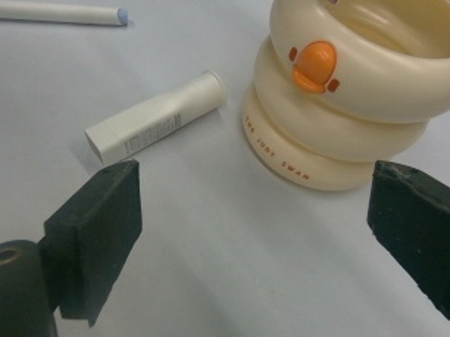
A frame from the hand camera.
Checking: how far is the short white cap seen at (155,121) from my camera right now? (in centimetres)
Roughly 18cm
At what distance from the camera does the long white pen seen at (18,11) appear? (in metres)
Roughly 0.23m
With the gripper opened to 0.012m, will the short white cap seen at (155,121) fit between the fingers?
No
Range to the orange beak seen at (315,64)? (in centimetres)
Roughly 13cm
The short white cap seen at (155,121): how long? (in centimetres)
Roughly 9cm
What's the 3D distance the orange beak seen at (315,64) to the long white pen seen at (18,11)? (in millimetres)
Roughly 228mm
